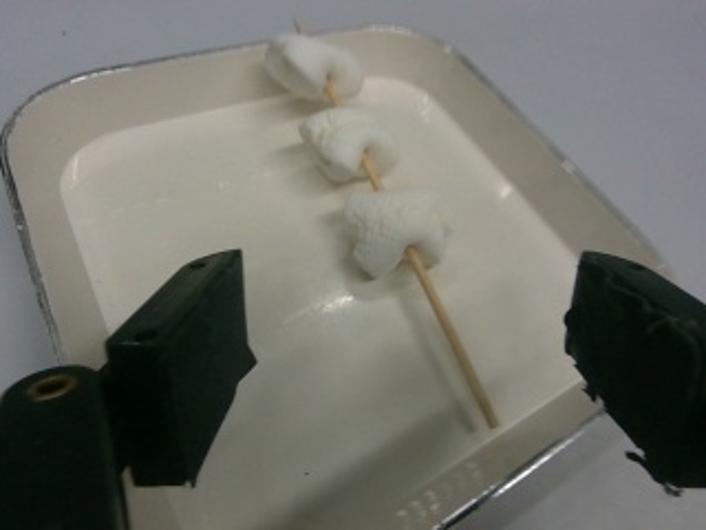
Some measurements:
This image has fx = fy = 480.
In this picture, how far from the camera is point (521, 460)? Answer: 10.1 cm.
In this picture, how far from the camera is point (314, 416)? Answer: 11.5 cm.
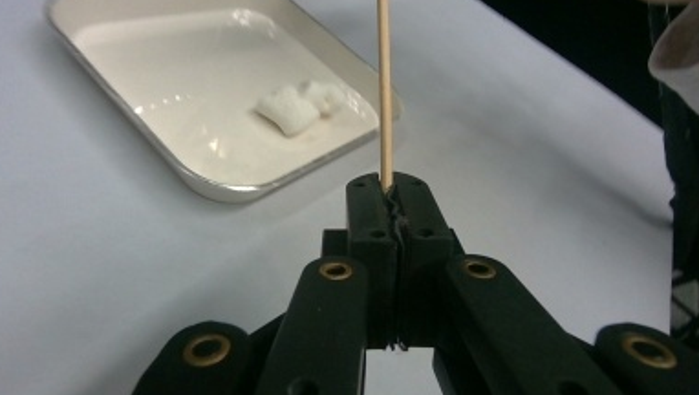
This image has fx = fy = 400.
In this picture, how far from the camera is point (516, 13)? Answer: 59.5 cm.
In this picture, how far from the camera is point (483, 170)? Answer: 26.9 cm.
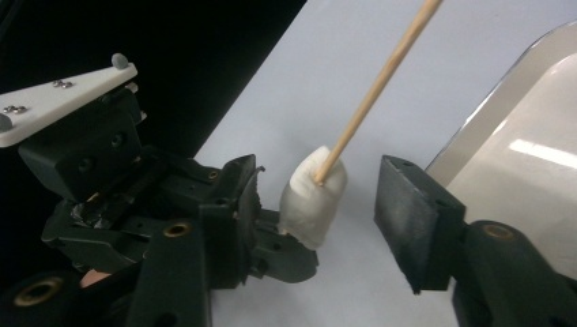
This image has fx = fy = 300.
In this picture, how far from the camera is point (547, 91)? Answer: 16.4 cm.
In this picture, how far from the camera is point (108, 32)? Answer: 78.1 cm.
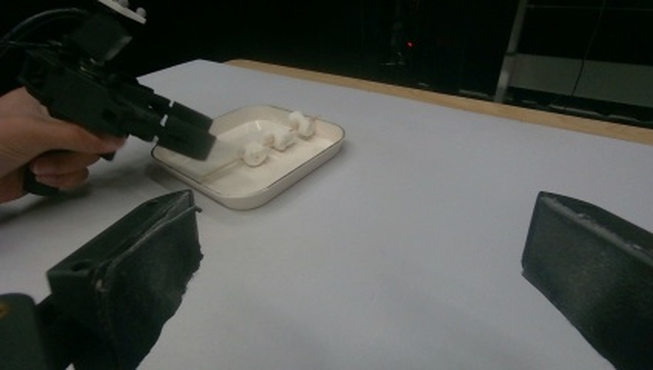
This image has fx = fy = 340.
In this picture, how far from the camera is point (490, 324)? Answer: 17.8 cm.
In this picture, how far from the camera is point (495, 16)? Answer: 143.8 cm.
